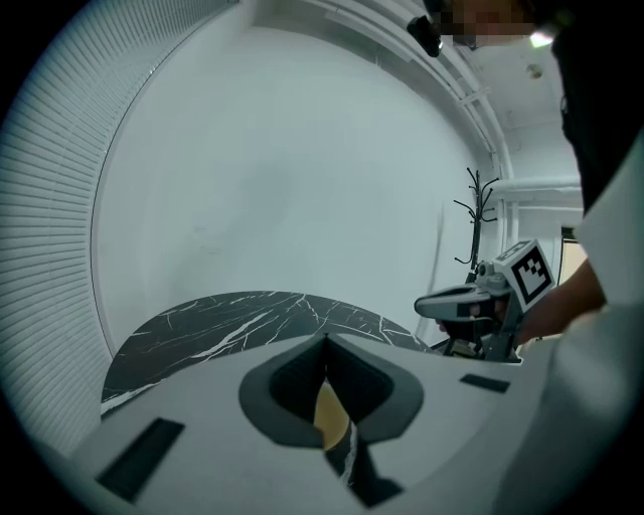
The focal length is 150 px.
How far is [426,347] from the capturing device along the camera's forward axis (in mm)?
364

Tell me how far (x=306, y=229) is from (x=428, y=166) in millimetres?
1141

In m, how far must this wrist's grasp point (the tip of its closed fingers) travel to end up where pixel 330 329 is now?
0.374

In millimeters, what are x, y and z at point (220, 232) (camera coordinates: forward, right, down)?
(604, -452, -112)

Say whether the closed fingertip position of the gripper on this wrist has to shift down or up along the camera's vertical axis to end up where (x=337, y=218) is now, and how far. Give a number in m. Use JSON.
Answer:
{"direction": "up", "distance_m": 0.259}

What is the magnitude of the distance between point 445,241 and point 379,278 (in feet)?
2.603

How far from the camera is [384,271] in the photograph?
915 mm

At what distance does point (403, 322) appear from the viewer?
1031mm

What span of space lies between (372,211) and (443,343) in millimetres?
1781

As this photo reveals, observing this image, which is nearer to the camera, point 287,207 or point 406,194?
point 287,207

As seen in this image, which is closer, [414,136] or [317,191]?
[317,191]

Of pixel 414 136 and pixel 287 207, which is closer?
pixel 287 207

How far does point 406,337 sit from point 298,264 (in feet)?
1.807

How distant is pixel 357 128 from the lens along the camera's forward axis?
757mm

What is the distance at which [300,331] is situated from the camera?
40.8 centimetres

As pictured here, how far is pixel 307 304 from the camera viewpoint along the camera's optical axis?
621 millimetres

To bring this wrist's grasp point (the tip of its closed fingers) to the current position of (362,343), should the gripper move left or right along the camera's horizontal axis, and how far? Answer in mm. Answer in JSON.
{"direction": "right", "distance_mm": 20}

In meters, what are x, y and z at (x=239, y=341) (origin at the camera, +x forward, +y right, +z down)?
(0.307, -0.193, 0.199)

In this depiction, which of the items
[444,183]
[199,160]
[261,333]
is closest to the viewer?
[261,333]

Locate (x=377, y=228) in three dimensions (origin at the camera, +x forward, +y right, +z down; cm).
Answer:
(86.7, 33.7, -17.3)

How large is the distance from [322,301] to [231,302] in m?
0.383

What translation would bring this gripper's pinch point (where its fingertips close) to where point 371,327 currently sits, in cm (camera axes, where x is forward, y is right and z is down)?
(37.5, 16.7, 19.0)

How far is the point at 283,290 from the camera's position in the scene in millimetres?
724

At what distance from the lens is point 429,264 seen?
41.70 inches

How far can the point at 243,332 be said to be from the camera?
1.134 ft

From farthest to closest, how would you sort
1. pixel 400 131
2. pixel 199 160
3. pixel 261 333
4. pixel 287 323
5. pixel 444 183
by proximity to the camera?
pixel 444 183 → pixel 400 131 → pixel 199 160 → pixel 287 323 → pixel 261 333

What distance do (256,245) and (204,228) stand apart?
0.250 metres
